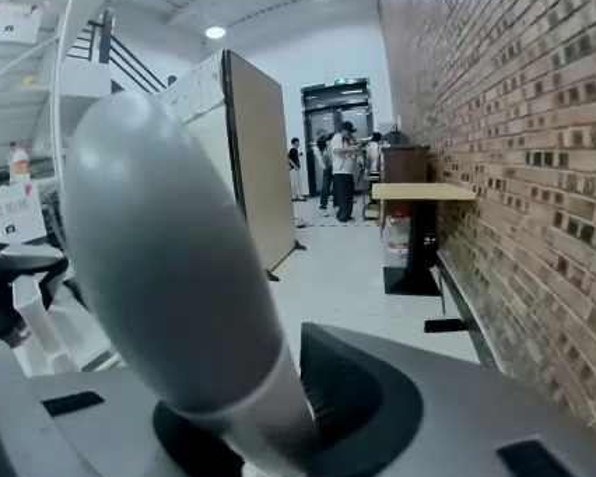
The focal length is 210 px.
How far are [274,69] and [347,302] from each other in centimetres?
613.0

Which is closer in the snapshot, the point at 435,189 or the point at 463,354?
the point at 463,354

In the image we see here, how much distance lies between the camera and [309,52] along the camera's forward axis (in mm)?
4436

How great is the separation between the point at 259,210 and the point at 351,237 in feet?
4.364

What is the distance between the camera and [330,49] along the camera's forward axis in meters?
4.293

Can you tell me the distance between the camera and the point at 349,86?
4.595 meters

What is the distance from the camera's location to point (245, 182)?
1.410 meters

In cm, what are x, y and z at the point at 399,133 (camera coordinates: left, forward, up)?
(-150.6, 272.7, 152.8)

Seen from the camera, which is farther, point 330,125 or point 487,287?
point 330,125

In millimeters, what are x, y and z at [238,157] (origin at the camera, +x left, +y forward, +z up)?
(398, 1318, 539)

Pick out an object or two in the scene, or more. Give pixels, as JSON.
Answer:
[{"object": "grey broom handle", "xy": [176, 276]}]

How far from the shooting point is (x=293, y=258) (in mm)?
2088

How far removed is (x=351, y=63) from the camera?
429.4cm

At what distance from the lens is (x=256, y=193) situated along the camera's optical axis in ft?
5.091

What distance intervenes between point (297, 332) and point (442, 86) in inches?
76.57

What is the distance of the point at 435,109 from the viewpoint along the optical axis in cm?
140.5

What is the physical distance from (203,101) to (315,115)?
472.6 cm

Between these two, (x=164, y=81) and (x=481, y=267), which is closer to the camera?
(x=481, y=267)
